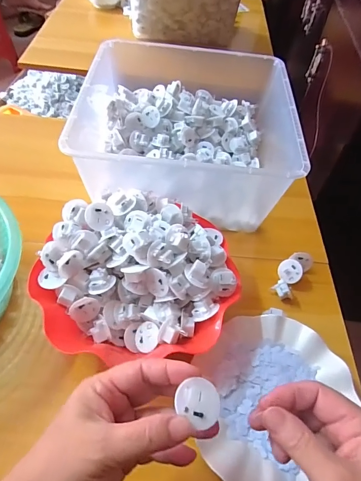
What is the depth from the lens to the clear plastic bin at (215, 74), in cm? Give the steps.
Opposite edges: (58, 139), (303, 137)
Actual span parallel to the image plane ≈ 38.1 cm
Span in pixels = √((303 - 58)² + (139 - 137)²) = 245 px
Focal length ≈ 350 px
Distance = focal length × actual span / span in pixels = 350 × 38.1 / 245 = 54.4 cm
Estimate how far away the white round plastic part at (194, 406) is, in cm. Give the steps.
Opposite edges: (197, 376), (198, 430)
Actual span parallel to the image plane ≈ 3.7 cm
Span in pixels = √((198 - 197)² + (430 - 376)²) = 54 px
Distance = focal length × actual span / span in pixels = 350 × 3.7 / 54 = 24.0 cm
